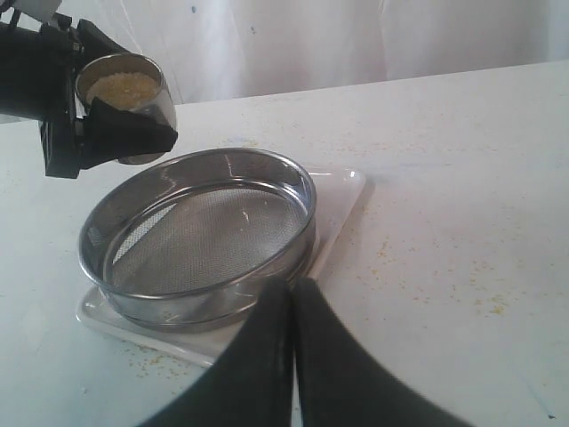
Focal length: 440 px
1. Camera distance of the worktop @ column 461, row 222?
38.6 cm
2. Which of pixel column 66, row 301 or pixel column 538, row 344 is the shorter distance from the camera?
pixel column 538, row 344
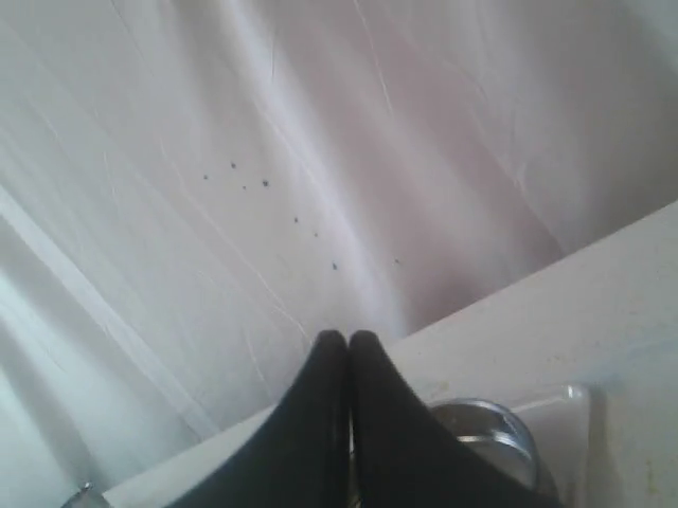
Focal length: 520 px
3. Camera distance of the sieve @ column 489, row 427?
44.0 cm
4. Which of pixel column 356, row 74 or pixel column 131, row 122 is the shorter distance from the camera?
pixel column 356, row 74
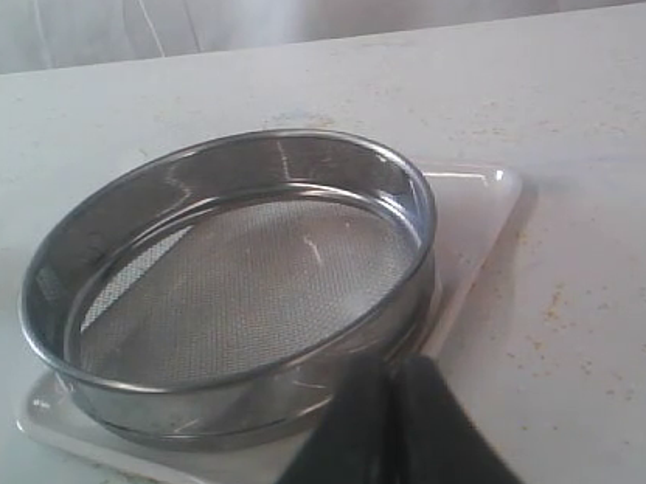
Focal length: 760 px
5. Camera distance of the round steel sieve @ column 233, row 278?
44.4 cm
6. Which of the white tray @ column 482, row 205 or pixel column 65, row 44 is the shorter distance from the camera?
the white tray @ column 482, row 205
